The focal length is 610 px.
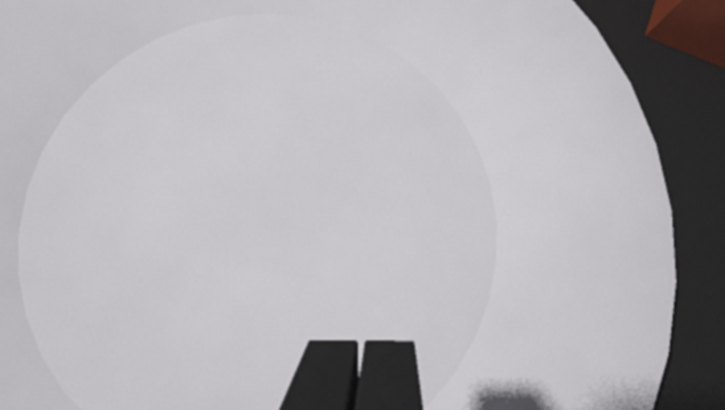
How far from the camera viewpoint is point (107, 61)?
212 millimetres

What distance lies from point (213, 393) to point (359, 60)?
0.398 ft

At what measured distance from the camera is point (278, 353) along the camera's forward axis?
0.195 meters

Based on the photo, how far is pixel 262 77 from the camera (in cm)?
21.4

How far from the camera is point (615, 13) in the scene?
0.758 feet

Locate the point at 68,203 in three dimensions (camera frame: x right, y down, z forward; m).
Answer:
(-0.095, -0.001, 0.202)

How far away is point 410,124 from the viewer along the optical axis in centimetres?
21.3

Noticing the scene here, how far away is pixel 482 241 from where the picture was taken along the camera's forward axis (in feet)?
0.674

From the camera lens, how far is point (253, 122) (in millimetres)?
211

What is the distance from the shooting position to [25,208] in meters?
0.201

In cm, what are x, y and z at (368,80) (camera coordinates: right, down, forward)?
(0.2, -4.4, 21.6)
